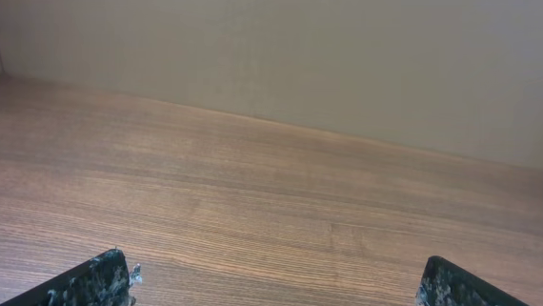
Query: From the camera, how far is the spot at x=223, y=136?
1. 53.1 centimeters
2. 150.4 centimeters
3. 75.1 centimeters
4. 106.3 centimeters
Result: 1
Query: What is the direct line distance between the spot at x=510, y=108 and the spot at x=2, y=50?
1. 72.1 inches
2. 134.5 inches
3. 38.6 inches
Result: 3
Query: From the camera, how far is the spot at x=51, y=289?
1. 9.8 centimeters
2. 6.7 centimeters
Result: 2
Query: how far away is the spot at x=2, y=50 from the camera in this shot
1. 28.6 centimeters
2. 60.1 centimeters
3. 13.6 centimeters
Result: 2
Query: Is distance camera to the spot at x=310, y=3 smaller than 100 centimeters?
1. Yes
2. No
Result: 1
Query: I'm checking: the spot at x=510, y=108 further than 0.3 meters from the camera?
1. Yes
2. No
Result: 1
